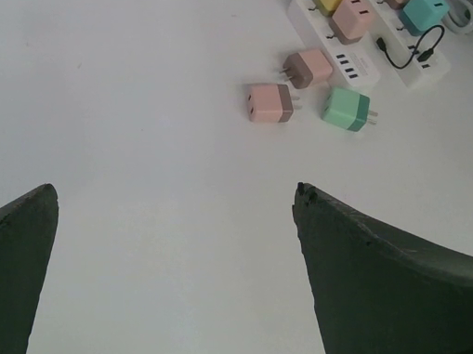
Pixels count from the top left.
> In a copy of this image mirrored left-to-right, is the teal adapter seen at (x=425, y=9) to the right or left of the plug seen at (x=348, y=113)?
left
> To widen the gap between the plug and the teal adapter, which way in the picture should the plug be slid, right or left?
left
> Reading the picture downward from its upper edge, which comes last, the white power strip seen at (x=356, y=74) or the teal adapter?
the white power strip
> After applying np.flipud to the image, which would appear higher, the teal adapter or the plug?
the plug
